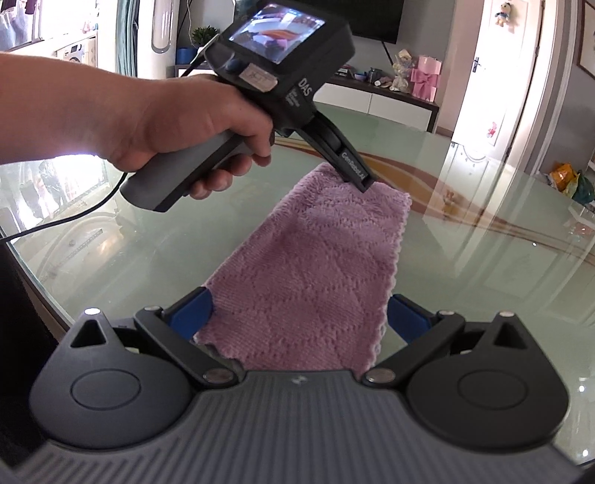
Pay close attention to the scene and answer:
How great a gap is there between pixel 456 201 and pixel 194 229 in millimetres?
284

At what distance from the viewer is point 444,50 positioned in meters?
1.343

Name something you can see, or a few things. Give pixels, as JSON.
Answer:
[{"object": "pink towel", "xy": [312, 268]}, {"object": "black cable", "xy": [74, 216]}, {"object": "glass table", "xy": [149, 231]}]

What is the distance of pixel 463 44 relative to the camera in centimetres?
181.3

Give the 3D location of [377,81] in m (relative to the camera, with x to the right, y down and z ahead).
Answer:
(0.498, -0.976, 1.550)

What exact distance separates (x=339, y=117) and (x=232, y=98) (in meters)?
0.418

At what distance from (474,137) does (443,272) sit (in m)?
2.638

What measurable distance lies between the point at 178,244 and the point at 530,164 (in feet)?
7.611

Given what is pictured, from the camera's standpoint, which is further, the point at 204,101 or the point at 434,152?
the point at 434,152

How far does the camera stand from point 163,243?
0.180 metres

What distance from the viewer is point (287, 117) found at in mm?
154

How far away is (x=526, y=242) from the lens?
0.245 meters

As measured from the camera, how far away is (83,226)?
0.592 feet

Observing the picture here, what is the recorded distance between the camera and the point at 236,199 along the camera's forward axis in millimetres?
231

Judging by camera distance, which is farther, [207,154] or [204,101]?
[207,154]

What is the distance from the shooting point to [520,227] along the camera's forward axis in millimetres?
272

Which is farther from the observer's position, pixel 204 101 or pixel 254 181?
pixel 254 181

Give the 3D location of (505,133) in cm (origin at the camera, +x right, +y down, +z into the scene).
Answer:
(170.0, -82.1, 171.2)
